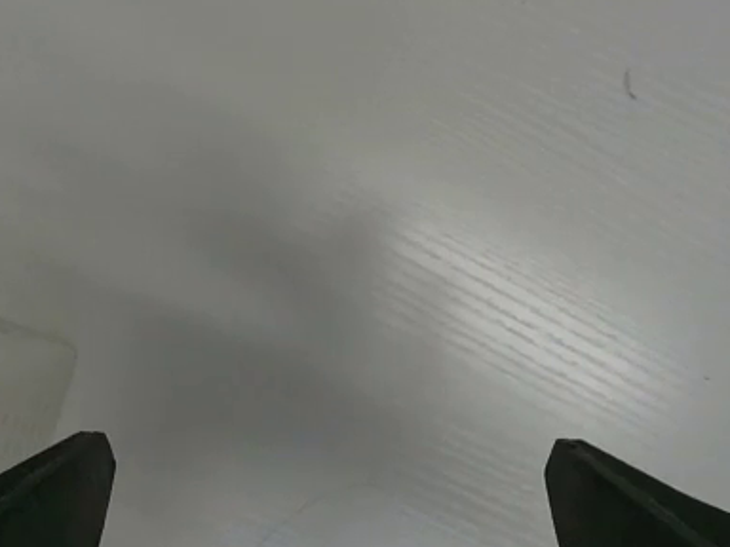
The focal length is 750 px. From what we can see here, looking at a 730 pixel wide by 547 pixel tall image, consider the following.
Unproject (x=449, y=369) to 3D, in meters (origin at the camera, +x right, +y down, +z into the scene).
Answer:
(0.031, 0.036, 0.276)

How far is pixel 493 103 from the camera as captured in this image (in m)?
0.274

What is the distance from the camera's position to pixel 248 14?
272 millimetres

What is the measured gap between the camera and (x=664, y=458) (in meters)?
0.278

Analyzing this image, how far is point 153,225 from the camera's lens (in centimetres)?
27.3

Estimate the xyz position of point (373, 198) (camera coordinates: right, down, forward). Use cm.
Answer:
(0.3, -2.7, 27.4)

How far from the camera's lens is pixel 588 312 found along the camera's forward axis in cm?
27.6

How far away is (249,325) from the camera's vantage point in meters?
0.275

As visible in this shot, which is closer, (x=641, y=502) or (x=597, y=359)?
(x=641, y=502)

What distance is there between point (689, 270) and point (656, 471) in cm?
7.6

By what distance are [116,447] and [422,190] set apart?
149 millimetres

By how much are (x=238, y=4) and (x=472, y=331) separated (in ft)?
0.470

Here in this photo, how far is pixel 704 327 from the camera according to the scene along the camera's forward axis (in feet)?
0.909

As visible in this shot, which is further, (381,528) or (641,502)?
(381,528)

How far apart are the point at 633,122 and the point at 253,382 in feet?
0.544

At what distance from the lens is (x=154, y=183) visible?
27.3 centimetres

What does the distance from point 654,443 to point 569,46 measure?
0.484 ft

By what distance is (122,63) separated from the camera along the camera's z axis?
27.2 cm

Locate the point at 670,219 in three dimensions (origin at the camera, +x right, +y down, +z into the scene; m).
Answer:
(0.110, -0.019, 0.276)

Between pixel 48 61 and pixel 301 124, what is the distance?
0.307 feet

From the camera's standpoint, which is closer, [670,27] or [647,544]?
[647,544]
